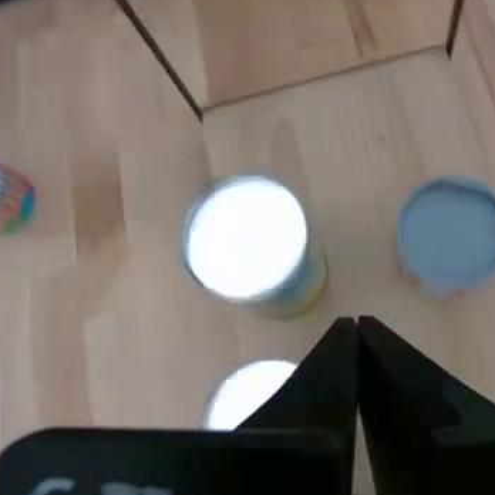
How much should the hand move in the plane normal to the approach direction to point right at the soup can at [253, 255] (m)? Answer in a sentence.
The gripper should go 0.039 m to the left and 0.025 m down.
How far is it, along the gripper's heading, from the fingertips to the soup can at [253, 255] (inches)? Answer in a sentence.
Ignoring sideways offset, the soup can at [253, 255] is ahead of the fingertips along the tool axis by 4.8 in.
